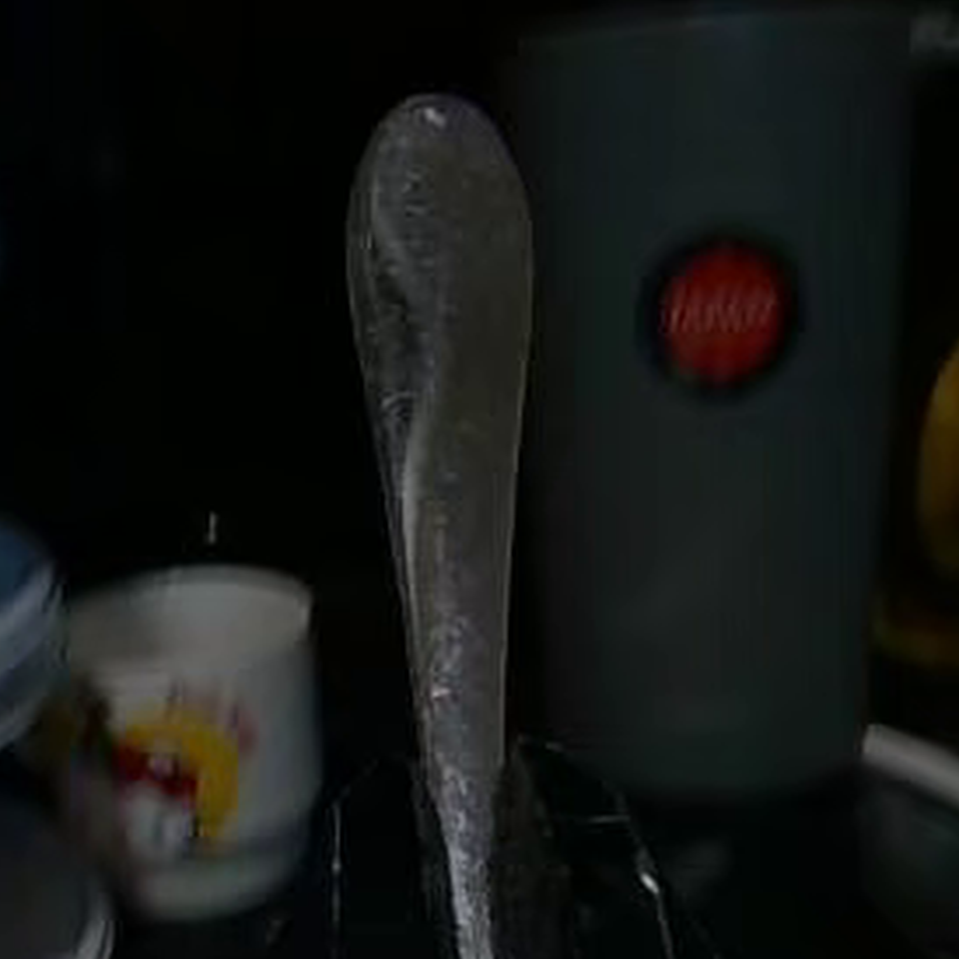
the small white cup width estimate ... 6.1 centimetres
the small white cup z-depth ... 39.0 centimetres
